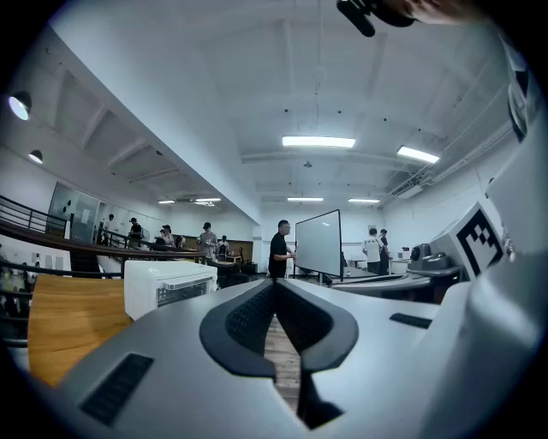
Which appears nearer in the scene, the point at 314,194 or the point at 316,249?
the point at 316,249

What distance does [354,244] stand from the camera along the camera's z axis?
465.3 centimetres

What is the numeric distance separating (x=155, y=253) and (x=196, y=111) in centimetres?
191.6

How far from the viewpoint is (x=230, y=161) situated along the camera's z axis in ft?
8.666

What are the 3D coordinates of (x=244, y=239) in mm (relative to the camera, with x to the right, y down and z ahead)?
(-1174, 931, 5195)

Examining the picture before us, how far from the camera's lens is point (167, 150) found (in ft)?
3.772

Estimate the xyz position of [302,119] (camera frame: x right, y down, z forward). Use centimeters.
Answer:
(59.5, -195.8, 221.1)

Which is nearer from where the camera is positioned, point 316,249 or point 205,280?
point 205,280

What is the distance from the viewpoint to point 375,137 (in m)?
2.318

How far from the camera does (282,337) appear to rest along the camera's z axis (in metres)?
1.315

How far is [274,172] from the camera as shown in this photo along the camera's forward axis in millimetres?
3919

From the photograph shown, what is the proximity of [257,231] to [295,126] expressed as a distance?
12.776 feet

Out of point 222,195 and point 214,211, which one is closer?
point 222,195

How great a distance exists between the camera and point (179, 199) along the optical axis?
4.941m

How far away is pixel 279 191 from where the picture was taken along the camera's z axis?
4.723 metres

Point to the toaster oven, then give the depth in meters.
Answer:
[166, 287], 0.350 meters

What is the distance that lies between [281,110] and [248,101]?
62.2cm

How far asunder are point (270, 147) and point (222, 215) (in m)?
3.616
